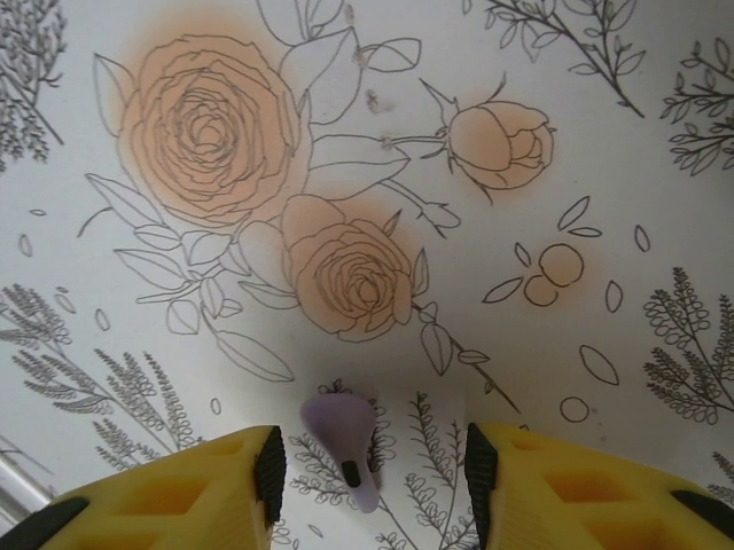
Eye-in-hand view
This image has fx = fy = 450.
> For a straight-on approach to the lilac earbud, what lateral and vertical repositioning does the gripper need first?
left by 8 millimetres and up by 1 millimetre
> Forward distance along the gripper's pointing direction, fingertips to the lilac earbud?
6 millimetres
